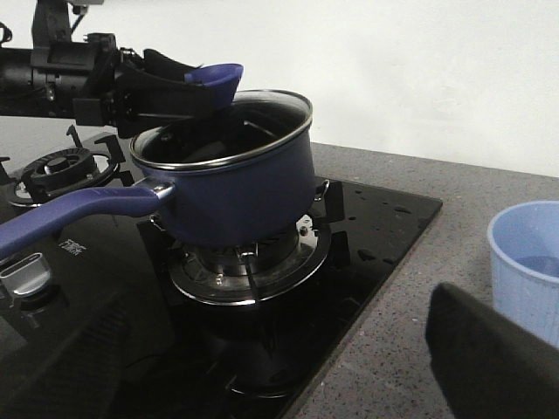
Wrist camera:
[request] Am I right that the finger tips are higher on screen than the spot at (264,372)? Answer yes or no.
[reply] Yes.
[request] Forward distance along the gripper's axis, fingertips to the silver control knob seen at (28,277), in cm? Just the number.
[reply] 29.2
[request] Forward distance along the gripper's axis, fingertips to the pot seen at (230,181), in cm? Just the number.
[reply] 21.5
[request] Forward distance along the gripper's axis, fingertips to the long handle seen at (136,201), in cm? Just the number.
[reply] 20.0
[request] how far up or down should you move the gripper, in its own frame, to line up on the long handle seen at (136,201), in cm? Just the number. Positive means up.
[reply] -4.1
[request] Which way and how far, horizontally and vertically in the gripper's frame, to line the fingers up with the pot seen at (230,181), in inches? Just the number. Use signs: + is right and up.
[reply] -1.5, -1.2
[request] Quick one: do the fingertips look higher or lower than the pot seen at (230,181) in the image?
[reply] Lower.
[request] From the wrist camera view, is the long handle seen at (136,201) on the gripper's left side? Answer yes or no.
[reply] Yes.
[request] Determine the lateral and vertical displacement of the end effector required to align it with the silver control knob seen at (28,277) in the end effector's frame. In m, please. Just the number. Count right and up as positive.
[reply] -0.258, -0.158
